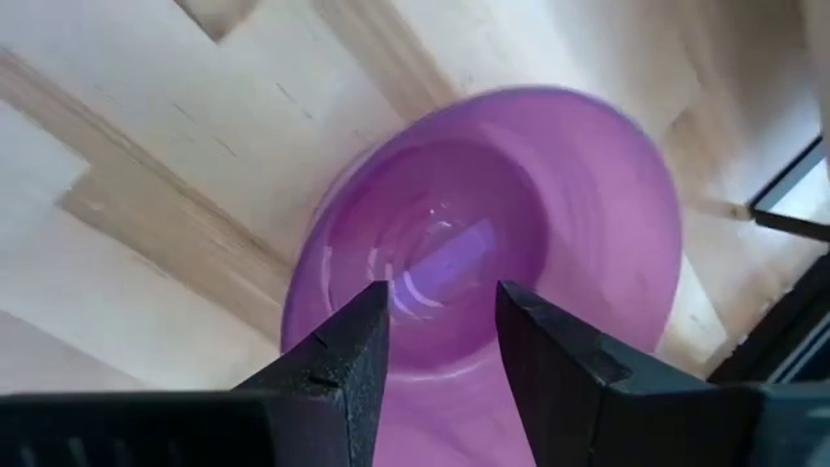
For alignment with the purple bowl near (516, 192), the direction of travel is right.
